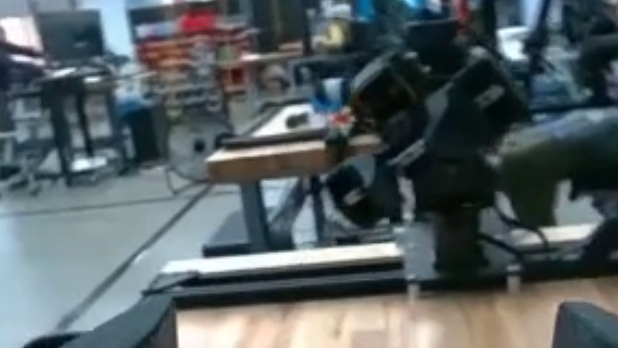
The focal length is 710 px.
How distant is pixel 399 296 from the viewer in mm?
792

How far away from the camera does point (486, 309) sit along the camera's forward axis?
72.2 centimetres

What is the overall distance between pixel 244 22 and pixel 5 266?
7.895 ft

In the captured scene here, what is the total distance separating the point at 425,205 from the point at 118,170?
17.152 ft

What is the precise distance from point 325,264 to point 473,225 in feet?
0.63

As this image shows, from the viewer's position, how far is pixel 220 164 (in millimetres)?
1901

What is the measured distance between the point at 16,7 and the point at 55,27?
0.30 meters

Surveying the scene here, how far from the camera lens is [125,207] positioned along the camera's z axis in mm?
5060

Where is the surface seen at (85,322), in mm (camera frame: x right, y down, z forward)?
(-1008, 676, 3140)

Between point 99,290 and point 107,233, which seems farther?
point 107,233

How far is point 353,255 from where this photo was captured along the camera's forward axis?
915 millimetres

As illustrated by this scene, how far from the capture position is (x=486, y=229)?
0.80m

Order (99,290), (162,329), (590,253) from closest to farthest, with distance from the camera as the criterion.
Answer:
(162,329)
(590,253)
(99,290)

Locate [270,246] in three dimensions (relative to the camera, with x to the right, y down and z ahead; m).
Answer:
(-0.112, 0.217, 2.074)

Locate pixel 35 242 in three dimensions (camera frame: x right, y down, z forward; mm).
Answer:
(-1791, 454, 4589)

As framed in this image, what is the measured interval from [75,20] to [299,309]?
5.01 m

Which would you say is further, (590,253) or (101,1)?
(101,1)

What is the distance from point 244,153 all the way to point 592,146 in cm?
113.5

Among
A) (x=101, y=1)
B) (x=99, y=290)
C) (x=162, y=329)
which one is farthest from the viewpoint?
(x=101, y=1)

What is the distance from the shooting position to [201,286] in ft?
2.89

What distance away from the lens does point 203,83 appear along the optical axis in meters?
5.36

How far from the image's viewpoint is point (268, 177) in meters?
1.90
